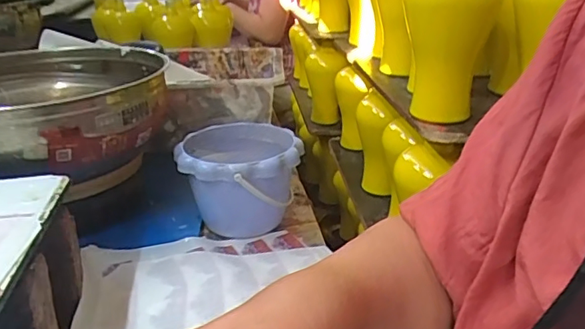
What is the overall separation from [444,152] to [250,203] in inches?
9.63

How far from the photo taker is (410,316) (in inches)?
12.76

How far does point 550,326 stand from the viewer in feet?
0.82

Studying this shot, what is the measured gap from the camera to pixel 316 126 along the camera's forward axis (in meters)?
1.31

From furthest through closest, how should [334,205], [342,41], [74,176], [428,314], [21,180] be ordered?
[334,205], [342,41], [74,176], [21,180], [428,314]

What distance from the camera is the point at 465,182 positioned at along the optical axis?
0.32 m

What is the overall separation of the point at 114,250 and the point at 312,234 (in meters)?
0.24

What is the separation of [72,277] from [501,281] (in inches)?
15.50

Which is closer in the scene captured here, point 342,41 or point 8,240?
point 8,240

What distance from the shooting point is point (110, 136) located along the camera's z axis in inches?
23.97

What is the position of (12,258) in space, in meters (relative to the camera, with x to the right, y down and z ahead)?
(-0.209, 0.070, 0.399)

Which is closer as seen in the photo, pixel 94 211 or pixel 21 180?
pixel 21 180

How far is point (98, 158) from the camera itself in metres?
0.61

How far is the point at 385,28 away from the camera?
791 mm

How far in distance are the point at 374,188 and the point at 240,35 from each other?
134.4cm

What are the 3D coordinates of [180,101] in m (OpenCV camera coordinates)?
(-0.188, -0.105, 0.893)

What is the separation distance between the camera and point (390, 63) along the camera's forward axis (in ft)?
2.67

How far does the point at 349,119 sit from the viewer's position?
1148 mm

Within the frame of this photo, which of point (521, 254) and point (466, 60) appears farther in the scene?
point (466, 60)

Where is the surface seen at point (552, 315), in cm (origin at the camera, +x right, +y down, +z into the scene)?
(12.1, 7.0, 25.0)

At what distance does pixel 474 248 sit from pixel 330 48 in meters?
0.97

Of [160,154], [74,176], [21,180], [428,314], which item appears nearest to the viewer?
[428,314]

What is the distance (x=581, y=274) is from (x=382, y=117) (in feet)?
2.20
